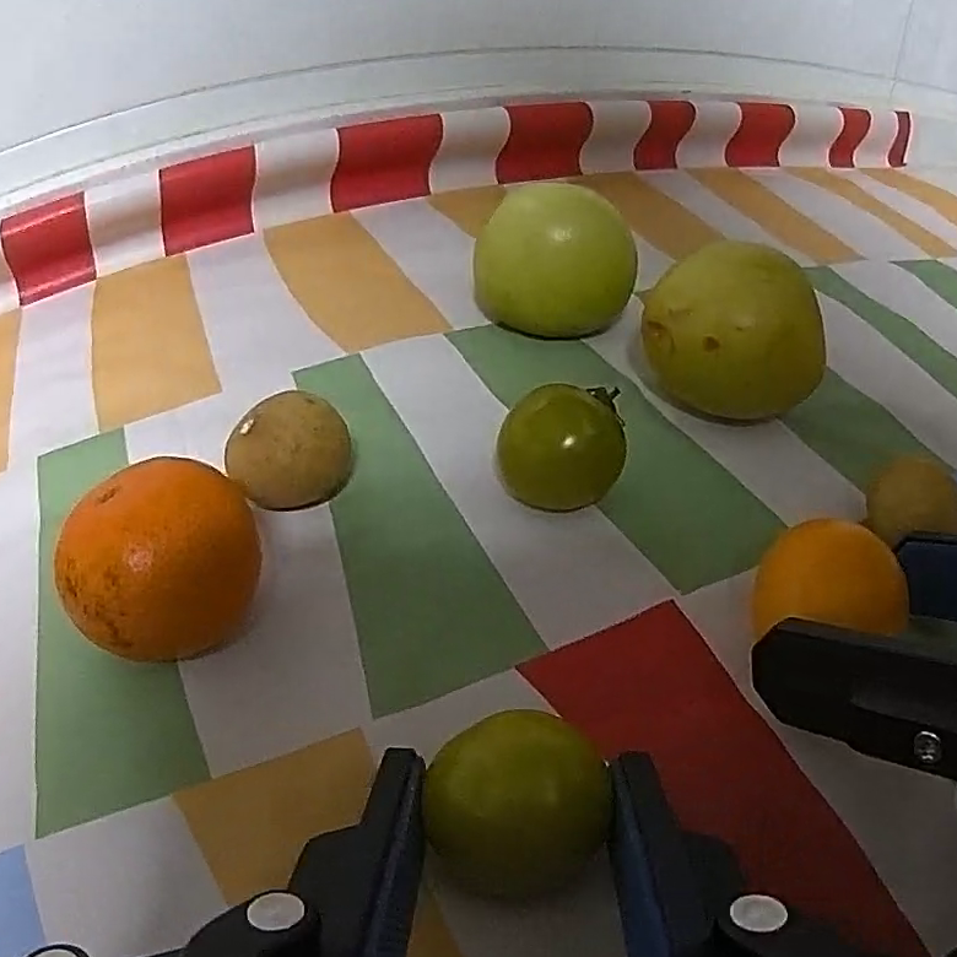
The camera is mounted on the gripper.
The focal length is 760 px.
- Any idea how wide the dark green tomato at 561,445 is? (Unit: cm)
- around 3 centimetres
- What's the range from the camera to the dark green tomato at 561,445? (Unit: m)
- around 0.16 metres
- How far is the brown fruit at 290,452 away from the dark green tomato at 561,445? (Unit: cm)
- around 6 centimetres
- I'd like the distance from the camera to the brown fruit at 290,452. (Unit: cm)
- around 16 centimetres
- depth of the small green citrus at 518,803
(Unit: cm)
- around 11 centimetres
